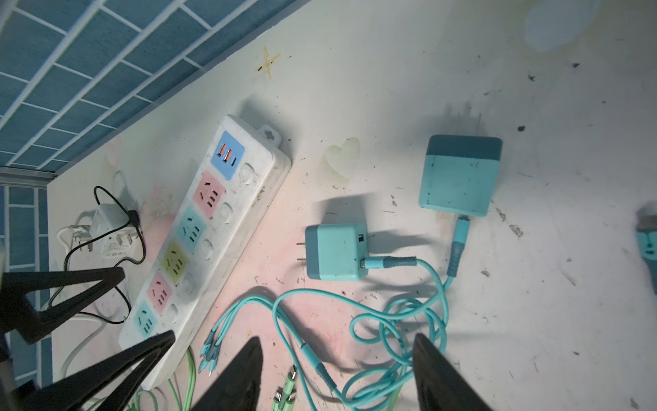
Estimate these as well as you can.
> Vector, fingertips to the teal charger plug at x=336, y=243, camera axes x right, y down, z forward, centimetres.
(0.3, -3.0, 8.2)
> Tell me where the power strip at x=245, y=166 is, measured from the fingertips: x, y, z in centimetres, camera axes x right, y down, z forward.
(-8.1, -9.2, 11.9)
